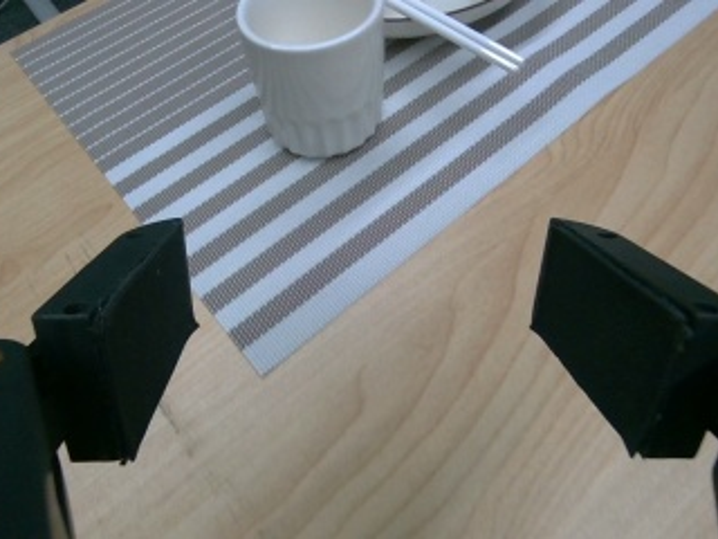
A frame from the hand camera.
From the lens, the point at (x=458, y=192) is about 24 cm away.
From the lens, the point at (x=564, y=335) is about 10 cm away.
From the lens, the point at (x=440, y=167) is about 25 cm away.
